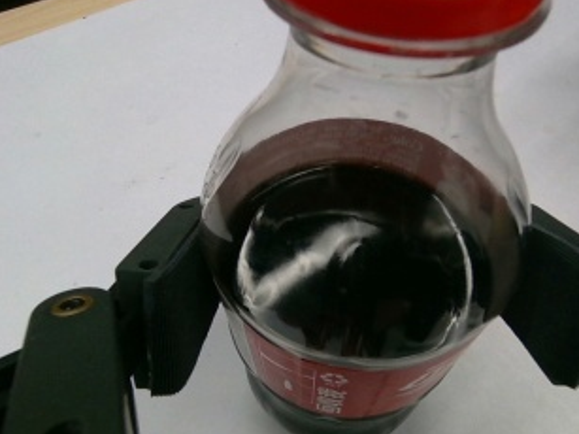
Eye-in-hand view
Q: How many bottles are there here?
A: Just one
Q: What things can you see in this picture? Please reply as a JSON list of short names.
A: ["clear plastic bottle", "dark liquid", "red cap", "red label", "dark gripper jaws", "white surface"]
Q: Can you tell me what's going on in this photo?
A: A clear bottle of dark liquid with a red cap and a red label sits between two dark gripper jaws above a white surface.
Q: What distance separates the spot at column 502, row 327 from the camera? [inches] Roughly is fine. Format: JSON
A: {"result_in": 6}
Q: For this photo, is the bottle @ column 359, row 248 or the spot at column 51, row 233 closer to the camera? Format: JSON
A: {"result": "bottle @ column 359, row 248"}
